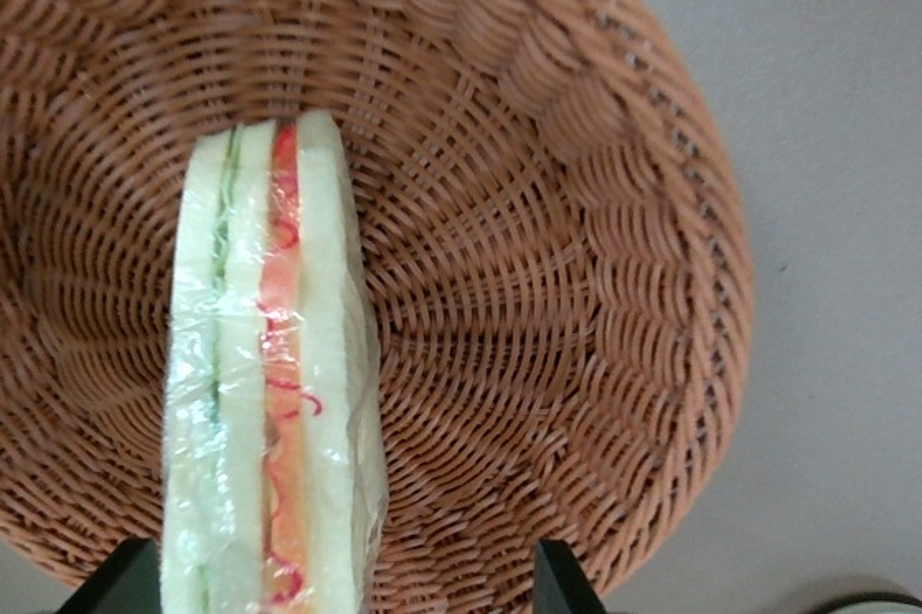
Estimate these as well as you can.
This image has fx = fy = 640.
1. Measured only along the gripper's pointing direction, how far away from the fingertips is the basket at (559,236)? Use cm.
Around 7.1 cm.
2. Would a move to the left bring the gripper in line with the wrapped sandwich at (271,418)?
Yes.
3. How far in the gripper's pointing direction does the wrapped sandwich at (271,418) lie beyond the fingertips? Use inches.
Around 0.3 in.
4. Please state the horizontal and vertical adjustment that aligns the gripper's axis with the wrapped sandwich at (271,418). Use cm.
Left: 2.1 cm and up: 3.2 cm.
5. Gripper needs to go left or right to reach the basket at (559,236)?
Right.
